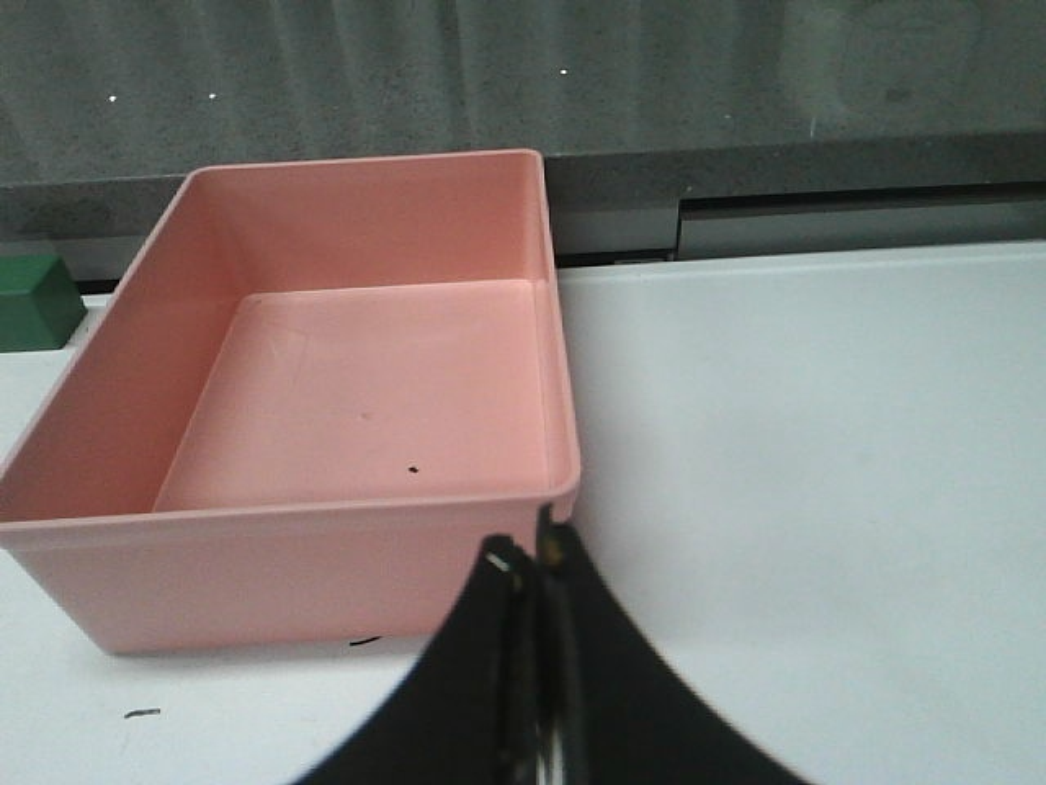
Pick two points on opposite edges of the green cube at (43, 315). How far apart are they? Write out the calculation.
Real size: about 6.6 cm
Endpoints: (43, 255), (43, 349)
Size in the image = 349 - 255 = 94 px
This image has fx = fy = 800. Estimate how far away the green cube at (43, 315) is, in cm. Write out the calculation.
Distance = focal length * real size / size in the image = 800 * 6.6 / 94 = 56.2 cm
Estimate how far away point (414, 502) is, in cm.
30.9
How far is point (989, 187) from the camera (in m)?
0.60
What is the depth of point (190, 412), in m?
0.49
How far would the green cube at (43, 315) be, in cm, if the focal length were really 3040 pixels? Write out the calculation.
Distance = focal length * real size / size in the image = 3040 * 6.6 / 94 = 213.4 cm
